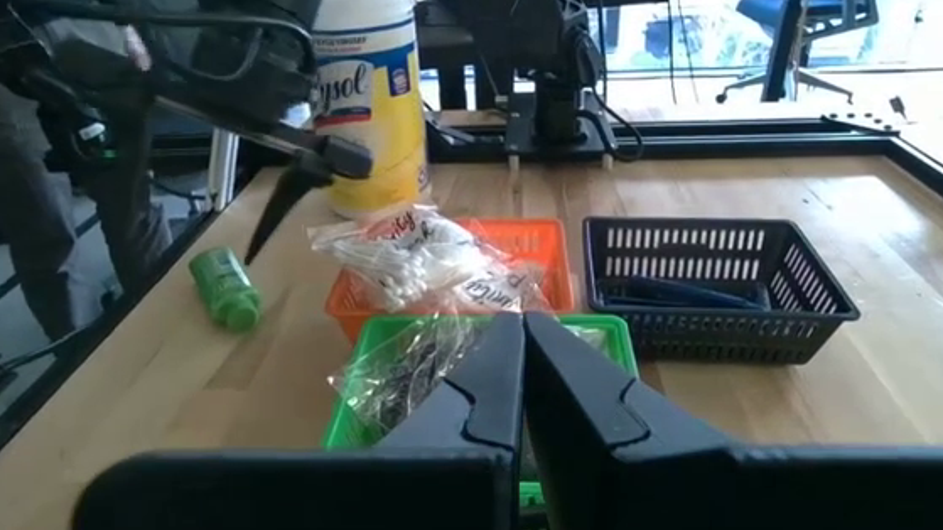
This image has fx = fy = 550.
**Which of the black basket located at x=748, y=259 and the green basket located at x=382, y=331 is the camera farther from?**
I think the black basket.

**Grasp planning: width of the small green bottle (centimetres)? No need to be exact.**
Around 4 cm across.

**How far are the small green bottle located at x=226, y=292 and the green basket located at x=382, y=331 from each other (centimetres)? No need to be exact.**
16 cm or so.

